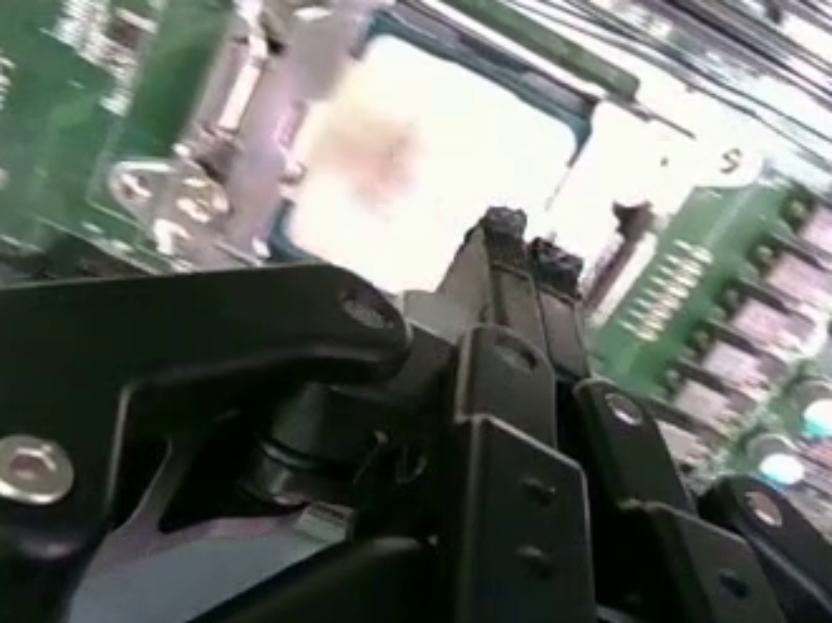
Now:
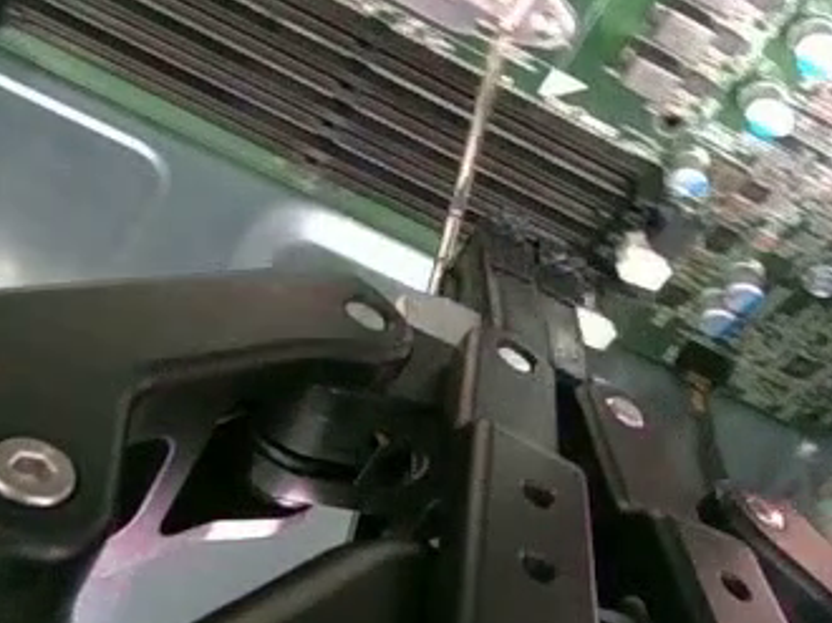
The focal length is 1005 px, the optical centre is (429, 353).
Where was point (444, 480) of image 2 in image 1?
on the gripper
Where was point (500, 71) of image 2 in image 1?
hidden
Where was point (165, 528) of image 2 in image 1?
on the gripper
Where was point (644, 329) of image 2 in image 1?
out of view
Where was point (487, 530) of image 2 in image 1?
on the gripper
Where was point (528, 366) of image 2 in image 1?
on the gripper
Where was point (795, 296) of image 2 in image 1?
hidden
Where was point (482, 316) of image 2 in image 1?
on the gripper
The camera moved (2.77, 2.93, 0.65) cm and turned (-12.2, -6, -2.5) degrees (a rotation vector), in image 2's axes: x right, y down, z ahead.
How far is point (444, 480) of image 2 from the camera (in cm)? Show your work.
Match in image 1: it moves with the camera, so can't triangulate
Estimated depth ~ 9.5 cm
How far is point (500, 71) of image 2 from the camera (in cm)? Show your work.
Match in image 1: hidden, so can't triangulate
Estimated depth ~ 20.0 cm
